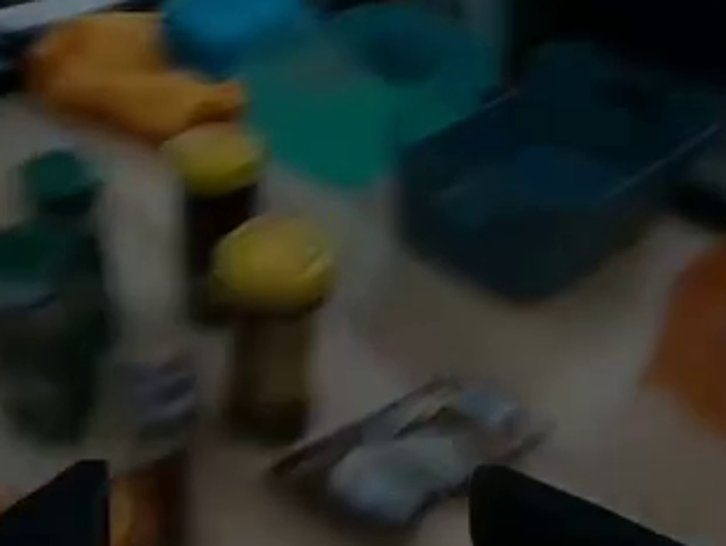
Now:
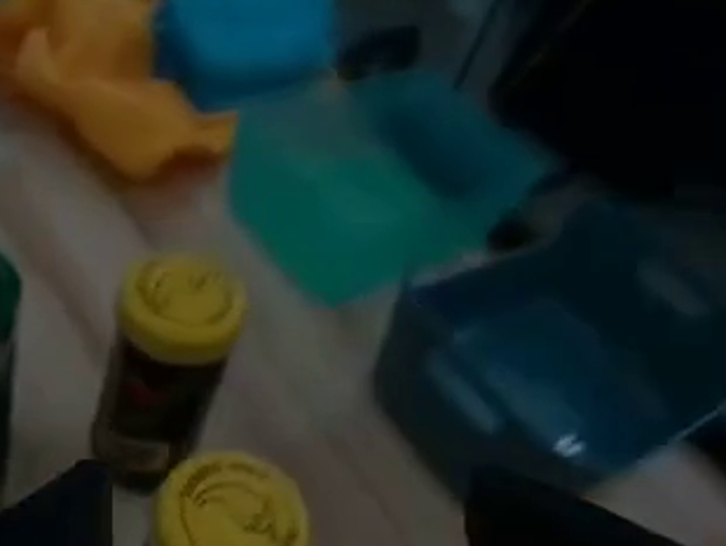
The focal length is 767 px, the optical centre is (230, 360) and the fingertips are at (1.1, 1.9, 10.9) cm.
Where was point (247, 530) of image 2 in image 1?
[289, 248]
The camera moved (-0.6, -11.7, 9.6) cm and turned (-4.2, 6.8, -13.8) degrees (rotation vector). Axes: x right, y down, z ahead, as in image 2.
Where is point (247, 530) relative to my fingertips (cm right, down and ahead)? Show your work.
Match in image 1: (289, 248)
Lens distortion: small
Corrected for the turn = (289, 248) rotated by (4.2, -6.8, 13.8) degrees = (231, 198)
Shift in y = 198 - 530 = -332 px
Pixels from centre = 198 - 360 = -162 px
Depth = (focal length * move down - pixels from centre * move ahead) / shift = (767 * (-11.7) - (-162) * 9.6) / (-332) = (-8973.9 - (-1555.2)) / (-332) = -7418.7 / (-332) = 22.3 cm
Right of the camera = (x - centre x) * depth / focal length = (247 - 230) * 22.3 / 767 = 0.5 cm
Down from the camera = (y - centre y) * depth / focal length = (530 - 360) * 22.3 / 767 = 4.9 cm
Offset = (right, down, depth) - fingertips = (0.5, 4.9, 22.3) - (1.1, 1.9, 10.9) = (-0.6, 3.0, 11.4) cm
Between the fingers? no
